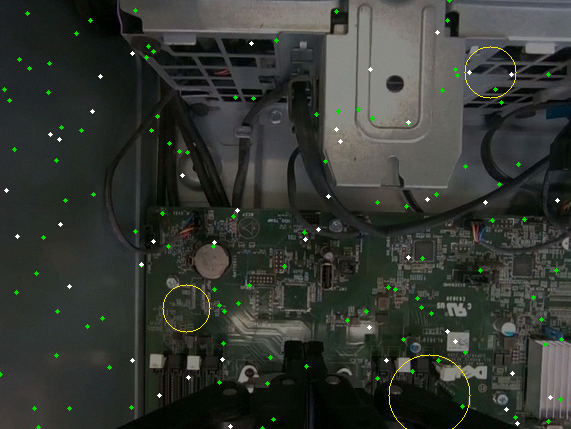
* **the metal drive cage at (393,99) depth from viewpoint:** 12.1 cm
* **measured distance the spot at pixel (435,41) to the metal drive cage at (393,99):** 2.5 cm
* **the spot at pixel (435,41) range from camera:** 12.1 cm
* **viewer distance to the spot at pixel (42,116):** 11.8 cm
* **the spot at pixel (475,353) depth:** 20.6 cm
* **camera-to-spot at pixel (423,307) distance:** 20.6 cm
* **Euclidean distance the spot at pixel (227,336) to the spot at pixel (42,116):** 14.5 cm
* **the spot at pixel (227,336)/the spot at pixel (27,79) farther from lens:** the spot at pixel (227,336)
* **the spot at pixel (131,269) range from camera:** 19.5 cm
